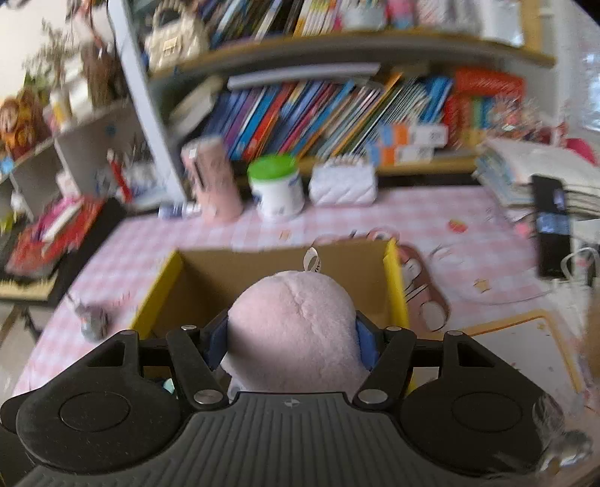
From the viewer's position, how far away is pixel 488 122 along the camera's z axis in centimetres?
51.0

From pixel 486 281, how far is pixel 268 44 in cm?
55.4

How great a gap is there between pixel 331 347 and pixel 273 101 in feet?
1.898

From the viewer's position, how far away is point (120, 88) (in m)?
0.534

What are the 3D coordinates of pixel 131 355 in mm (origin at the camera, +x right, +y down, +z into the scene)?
(-47, 32, 70)

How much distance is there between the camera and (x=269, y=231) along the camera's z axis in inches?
20.25

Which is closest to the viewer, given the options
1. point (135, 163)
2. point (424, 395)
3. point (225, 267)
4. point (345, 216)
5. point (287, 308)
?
point (424, 395)

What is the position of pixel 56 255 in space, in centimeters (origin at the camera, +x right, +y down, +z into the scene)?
(-56.9, 1.6, 51.1)

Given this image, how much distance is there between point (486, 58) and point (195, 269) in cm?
91.5

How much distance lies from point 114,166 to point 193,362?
0.683 metres

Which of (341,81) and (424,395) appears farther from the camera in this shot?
(341,81)

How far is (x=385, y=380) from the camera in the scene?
63 millimetres

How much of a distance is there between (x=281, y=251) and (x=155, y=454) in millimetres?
254

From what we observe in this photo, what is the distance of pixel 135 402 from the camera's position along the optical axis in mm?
49

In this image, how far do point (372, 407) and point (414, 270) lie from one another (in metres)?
0.364

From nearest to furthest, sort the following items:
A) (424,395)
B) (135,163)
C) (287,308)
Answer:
(424,395)
(287,308)
(135,163)

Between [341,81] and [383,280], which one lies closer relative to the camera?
[383,280]

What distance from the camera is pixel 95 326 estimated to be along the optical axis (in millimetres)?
360

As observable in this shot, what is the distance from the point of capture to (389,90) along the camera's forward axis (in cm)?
50.6

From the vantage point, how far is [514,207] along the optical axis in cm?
36.9

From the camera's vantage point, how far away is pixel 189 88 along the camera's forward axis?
0.558 m

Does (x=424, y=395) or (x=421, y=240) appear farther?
(x=421, y=240)

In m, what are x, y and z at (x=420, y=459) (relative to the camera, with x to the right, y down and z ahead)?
(0.024, 0.038, 0.036)
